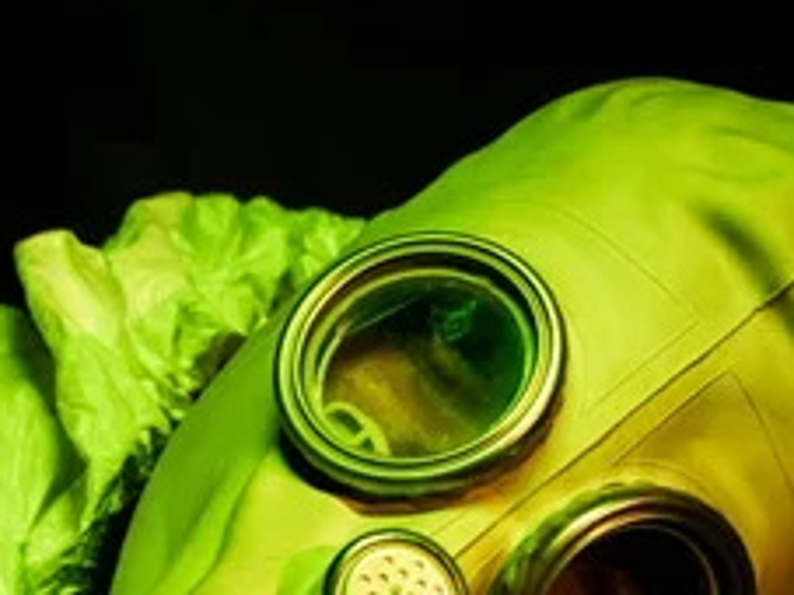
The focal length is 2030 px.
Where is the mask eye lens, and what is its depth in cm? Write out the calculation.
Position in the image: (421, 369)
Opposite edges: (313, 404), (526, 334)
Size in the image = sqrt((526 - 313)^2 + (404 - 334)^2) = 224 px
True size: about 6.1 cm
Depth = focal length * true size / size in the image = 2030 * 6.1 / 224 = 55.3 cm
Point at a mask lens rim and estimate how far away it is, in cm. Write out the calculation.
Position in the image: (397, 271)
Opposite edges: (285, 432), (550, 299)
Size in the image = sqrt((550 - 285)^2 + (432 - 299)^2) = 297 px
True size: about 7.7 cm
Depth = focal length * true size / size in the image = 2030 * 7.7 / 297 = 52.6 cm
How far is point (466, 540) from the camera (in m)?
0.507
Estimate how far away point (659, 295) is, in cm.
53.0
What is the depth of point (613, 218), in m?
0.541
